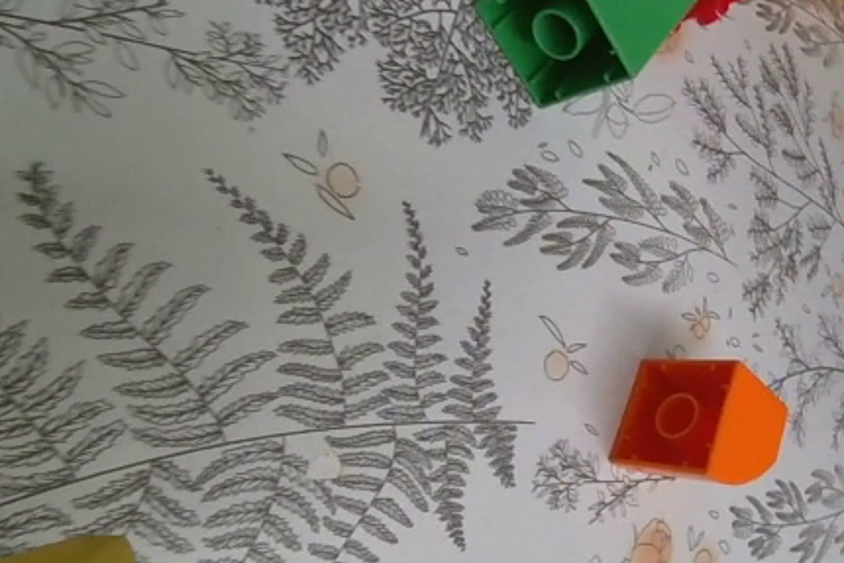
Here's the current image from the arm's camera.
If the camera panned right, would the green lego at pixel (589,4)'s distance from the centre of the view grow?
No

If this photo were flipped upside down, would the orange lego at pixel (699,416) appear below the green lego at pixel (589,4)?
No

